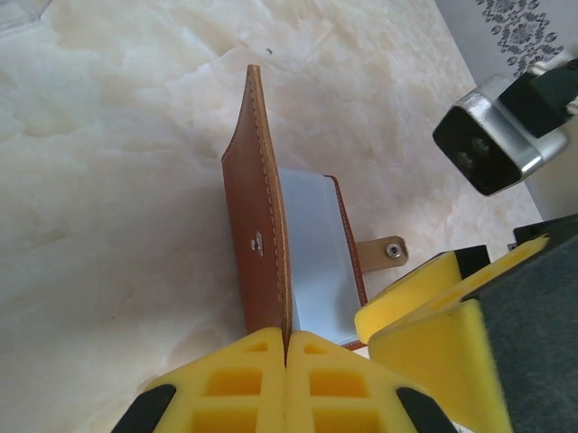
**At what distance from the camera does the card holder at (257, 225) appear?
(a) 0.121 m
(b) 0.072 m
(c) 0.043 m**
(a) 0.121 m

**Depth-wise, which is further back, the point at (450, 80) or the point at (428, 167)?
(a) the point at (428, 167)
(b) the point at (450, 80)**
(b) the point at (450, 80)

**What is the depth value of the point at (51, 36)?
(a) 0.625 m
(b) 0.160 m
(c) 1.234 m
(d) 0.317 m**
(b) 0.160 m

